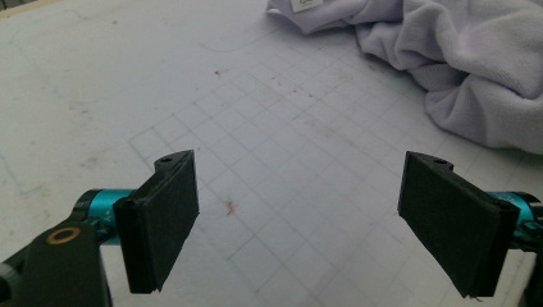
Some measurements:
Query: Distance from the surface at [503, 123] to the garment at [473, 70]? Use millimeters. Number only.
Result: 41
Query: Taking depth into account, what's the distance between the surface at [413, 260] and the surface at [455, 94]? Use millimeters. Number only.
Result: 139
Query: Say how far the surface at [347, 146] is from the surface at [233, 278]. Use millimeters. Number only.
Result: 121
Query: Looking at this photo, is the surface at [334, 96] or the surface at [503, 123] farther from where the picture was taken?
Result: surface at [334, 96]
Query: Which of the garment at [473, 70] and the surface at [413, 260] is at the greater distance from the camera?
Result: garment at [473, 70]
